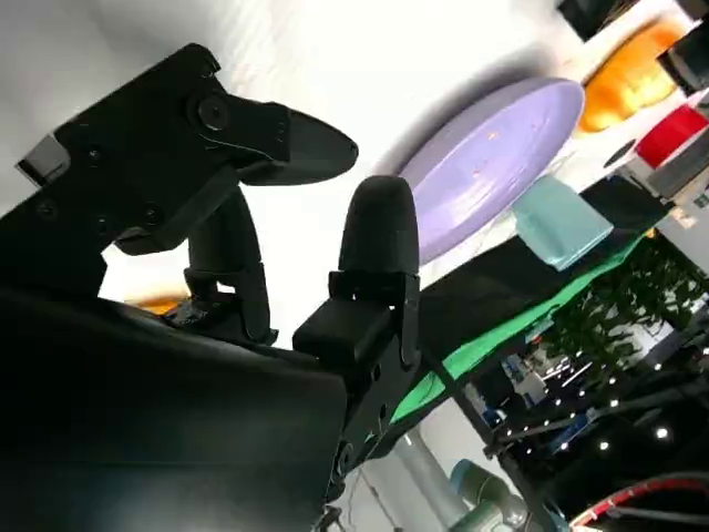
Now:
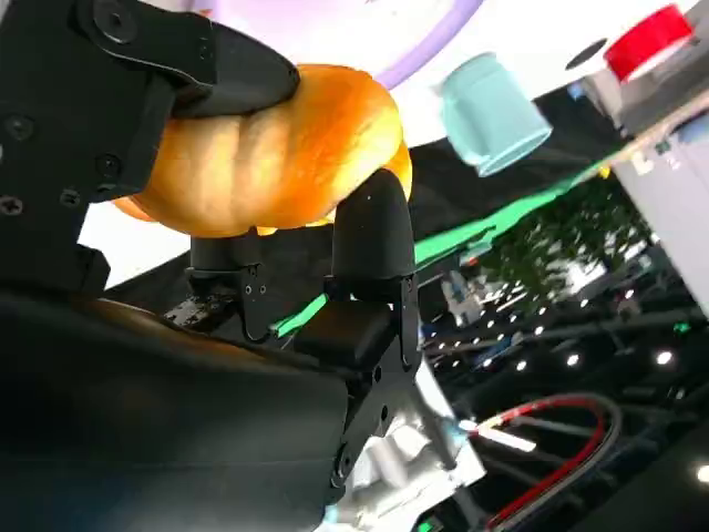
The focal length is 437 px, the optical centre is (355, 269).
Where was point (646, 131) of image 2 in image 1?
[680, 191]
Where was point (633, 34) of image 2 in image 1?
[656, 131]
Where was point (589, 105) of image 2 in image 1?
[627, 184]
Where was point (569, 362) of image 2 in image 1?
[658, 437]
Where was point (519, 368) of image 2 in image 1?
[602, 449]
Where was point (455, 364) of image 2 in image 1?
[529, 451]
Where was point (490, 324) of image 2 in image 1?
[557, 401]
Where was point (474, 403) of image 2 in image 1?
[559, 494]
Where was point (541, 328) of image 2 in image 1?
[616, 400]
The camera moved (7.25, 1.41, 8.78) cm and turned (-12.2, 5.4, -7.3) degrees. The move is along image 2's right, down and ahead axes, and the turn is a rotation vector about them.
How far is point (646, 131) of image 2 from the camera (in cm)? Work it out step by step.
In image 1: (680, 191)
Lens distortion: small
With the camera's turn undone = (680, 191) rotated by (12.2, -5.4, 7.3) degrees = (647, 139)
Disparity in y = 139 - 131 = 8 px, too small to triangulate
Depth ≈ 177.6 cm
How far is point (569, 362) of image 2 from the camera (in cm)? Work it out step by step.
In image 1: (658, 437)
Lens distortion: small
With the camera's turn undone = (658, 437) rotated by (12.2, -5.4, 7.3) degrees = (570, 361)
Disparity in x = 570 - 569 = 1 px, too small to triangulate
Depth ≈ 488.3 cm
